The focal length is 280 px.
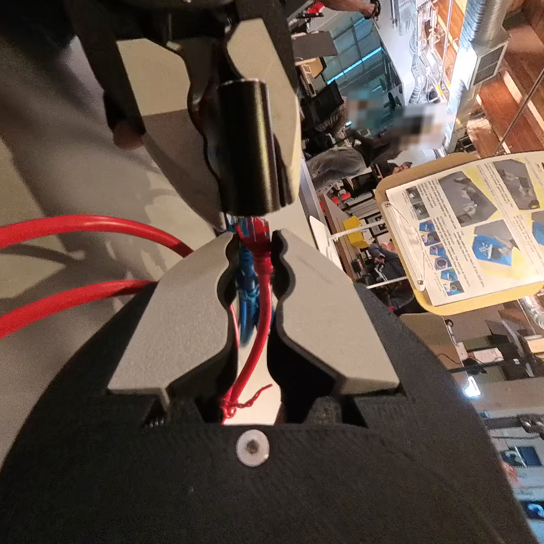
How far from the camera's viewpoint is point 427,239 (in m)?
0.636

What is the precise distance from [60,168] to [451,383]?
0.689 feet

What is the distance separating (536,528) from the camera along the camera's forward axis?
512.6 cm

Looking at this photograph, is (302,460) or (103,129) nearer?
(302,460)

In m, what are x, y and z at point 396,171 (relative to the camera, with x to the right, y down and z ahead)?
(1.768, -1.455, 3.974)

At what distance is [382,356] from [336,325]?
0.045ft

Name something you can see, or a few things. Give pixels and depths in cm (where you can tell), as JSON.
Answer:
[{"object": "printed sheet", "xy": [485, 227], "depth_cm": 61.1}, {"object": "red plug", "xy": [259, 245], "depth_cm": 12.5}, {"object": "switch", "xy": [246, 144], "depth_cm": 10.5}, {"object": "blue cord", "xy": [246, 281]}]

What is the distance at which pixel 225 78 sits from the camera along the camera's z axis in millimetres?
135

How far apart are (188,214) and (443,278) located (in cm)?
57.4

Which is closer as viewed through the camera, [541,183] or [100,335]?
[100,335]

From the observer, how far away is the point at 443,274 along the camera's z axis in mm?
617

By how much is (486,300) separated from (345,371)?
2.192 feet

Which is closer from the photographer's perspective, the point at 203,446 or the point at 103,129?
the point at 203,446

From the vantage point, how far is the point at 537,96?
11.895ft

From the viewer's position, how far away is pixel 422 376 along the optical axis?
0.228 ft

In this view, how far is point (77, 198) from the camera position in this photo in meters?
0.162

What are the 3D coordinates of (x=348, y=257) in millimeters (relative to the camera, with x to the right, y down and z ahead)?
(507, -107, 1890)

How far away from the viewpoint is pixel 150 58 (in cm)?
11.7
